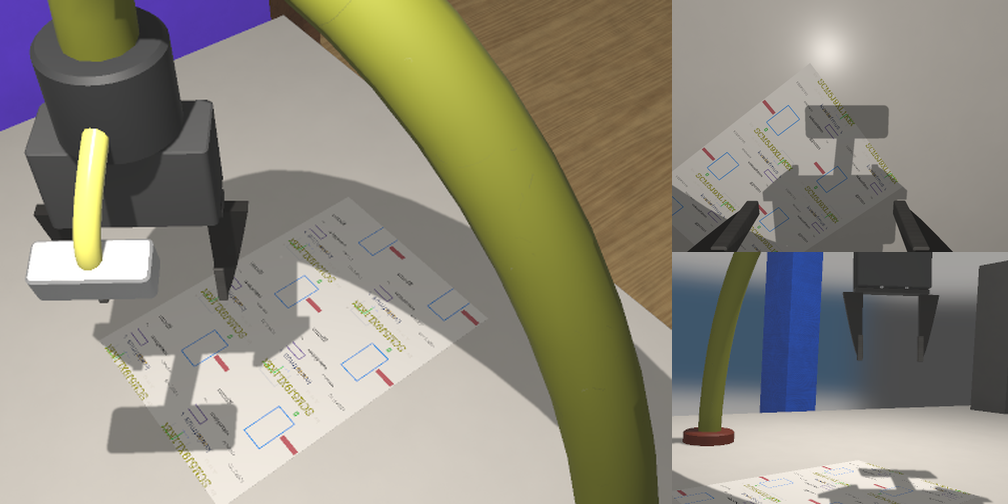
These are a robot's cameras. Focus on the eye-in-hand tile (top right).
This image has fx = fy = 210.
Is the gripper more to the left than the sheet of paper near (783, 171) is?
No.
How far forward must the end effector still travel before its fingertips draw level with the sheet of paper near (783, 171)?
15.8 centimetres.
